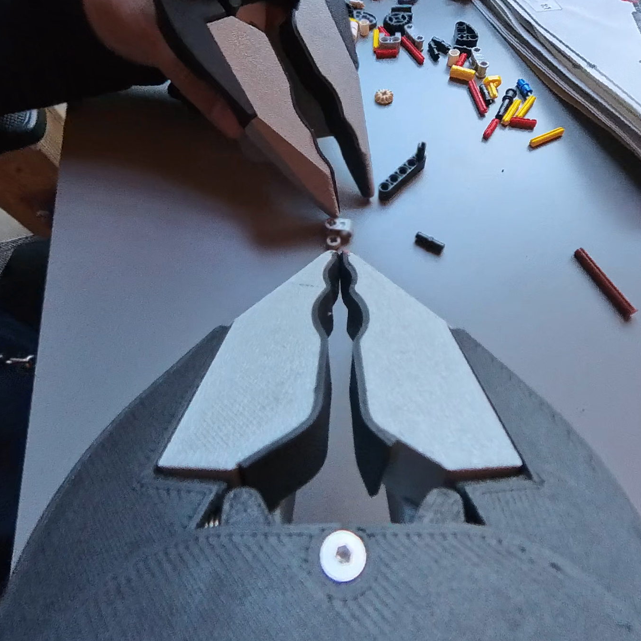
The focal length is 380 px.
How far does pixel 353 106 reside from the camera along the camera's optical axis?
7.61 inches

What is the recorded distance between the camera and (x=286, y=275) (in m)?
0.20

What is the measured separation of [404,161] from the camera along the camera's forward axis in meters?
0.23

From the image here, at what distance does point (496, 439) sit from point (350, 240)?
154mm

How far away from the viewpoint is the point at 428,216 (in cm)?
20.8

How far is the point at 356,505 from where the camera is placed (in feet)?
0.52

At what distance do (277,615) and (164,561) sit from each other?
16 millimetres

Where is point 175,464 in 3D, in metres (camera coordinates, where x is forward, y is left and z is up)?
(0.068, 0.024, -0.024)

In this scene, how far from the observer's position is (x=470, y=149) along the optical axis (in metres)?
0.22

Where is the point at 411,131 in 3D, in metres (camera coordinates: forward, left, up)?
(0.235, -0.059, 0.123)

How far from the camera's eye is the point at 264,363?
8.7 cm

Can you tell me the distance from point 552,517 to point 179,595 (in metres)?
0.05

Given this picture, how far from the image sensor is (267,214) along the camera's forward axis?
8.66 inches

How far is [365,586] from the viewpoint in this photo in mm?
50

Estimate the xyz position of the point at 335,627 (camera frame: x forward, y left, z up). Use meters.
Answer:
(0.046, -0.002, -0.034)
